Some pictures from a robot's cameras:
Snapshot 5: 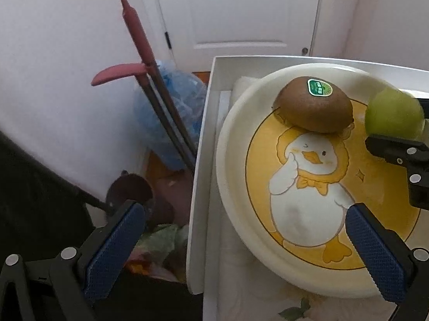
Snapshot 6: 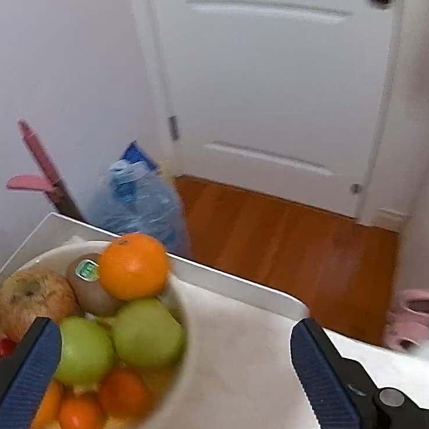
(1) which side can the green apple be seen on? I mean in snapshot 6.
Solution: Left
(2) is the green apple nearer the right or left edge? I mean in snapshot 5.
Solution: Right
